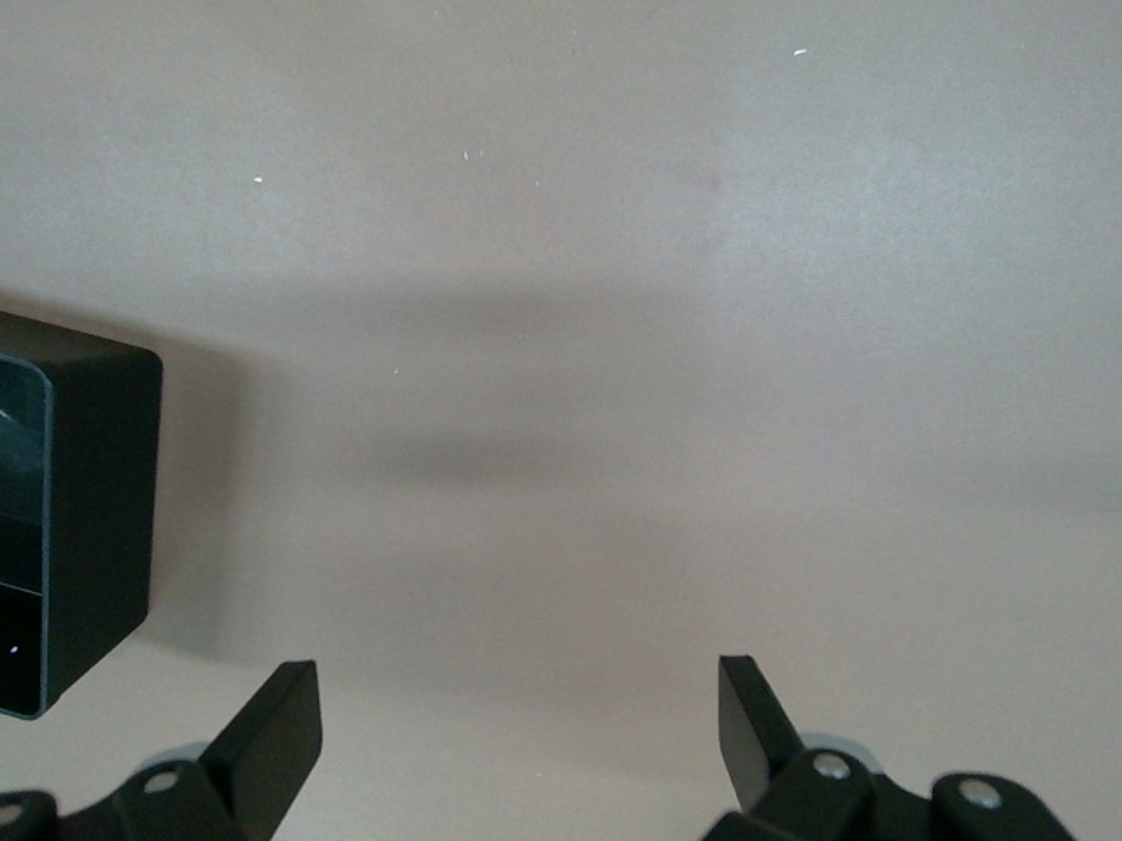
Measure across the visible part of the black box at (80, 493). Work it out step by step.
Actual span: about 22.3 cm
Edge pixels: (80, 333), (80, 677)
Span in pixels = 677 - 333 = 344 px
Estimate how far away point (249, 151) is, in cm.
42.3
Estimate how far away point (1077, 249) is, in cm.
37.4
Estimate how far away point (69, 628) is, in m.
0.415
